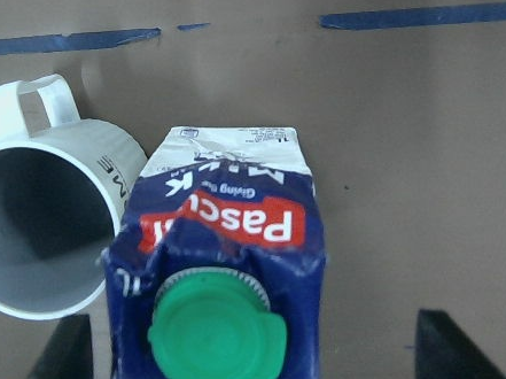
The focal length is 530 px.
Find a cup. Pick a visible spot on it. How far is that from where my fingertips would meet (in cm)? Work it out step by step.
Where the fingertips would meet: pixel (250, 327), depth ≈ 16.0 cm
Cup: pixel (33, 207), depth ≈ 30.7 cm
Ahead = object depth − fingertip depth = 30.7 − 16.0 = 14.7 cm
Right of the fingertips ≈ -11.4 cm
Down from the fingertips ≈ -1.6 cm
Straight-line distance = √(ahead² + right² + down²) = √(14.7² + (-11.4)² + (-1.6)²) = 18.7 cm
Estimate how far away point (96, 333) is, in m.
0.348
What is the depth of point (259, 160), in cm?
23.5
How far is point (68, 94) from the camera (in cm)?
30.1
